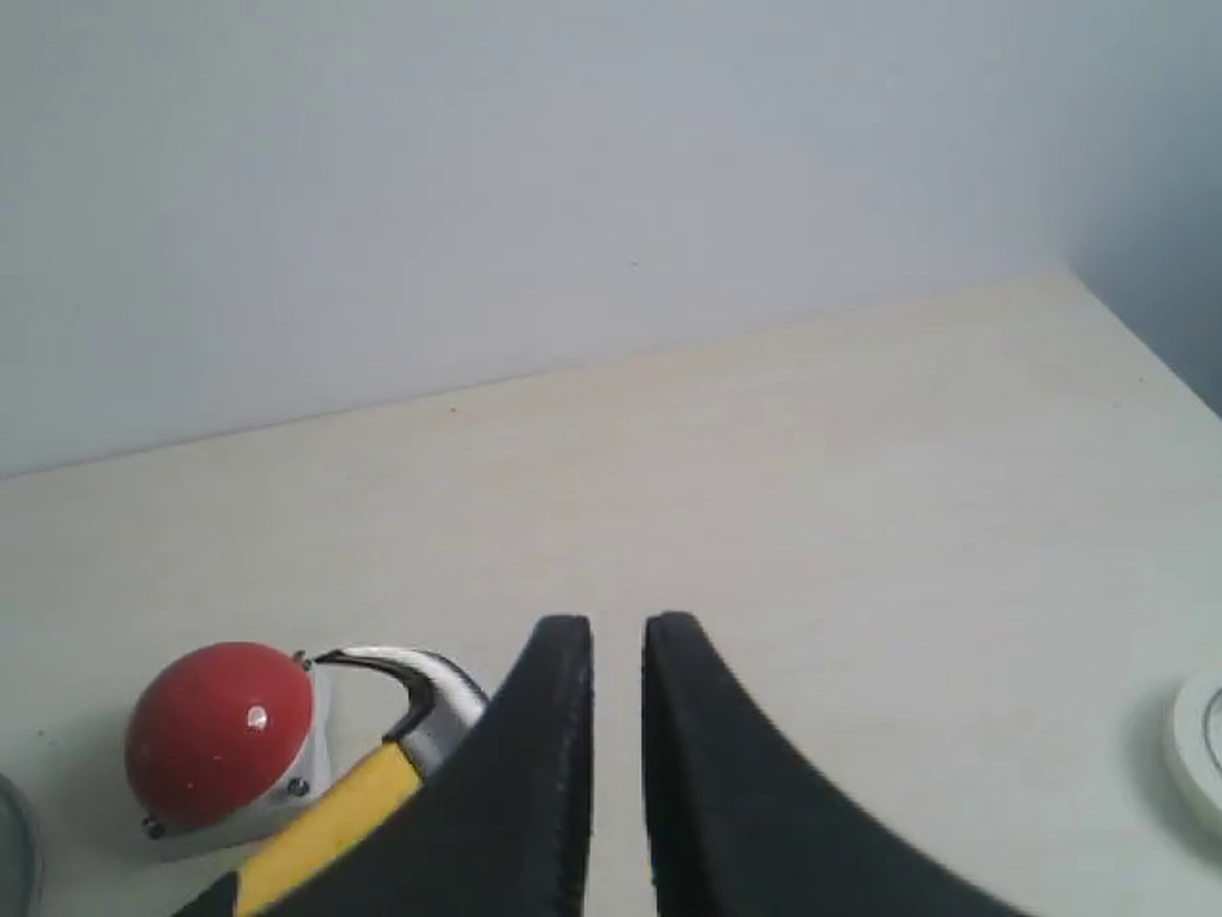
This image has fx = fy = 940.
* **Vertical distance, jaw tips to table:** 0.332 m
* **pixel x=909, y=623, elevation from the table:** 0.000 m
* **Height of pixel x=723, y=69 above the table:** 0.211 m
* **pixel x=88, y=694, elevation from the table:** 0.000 m
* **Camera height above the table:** 0.435 m
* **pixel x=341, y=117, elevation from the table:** 0.225 m
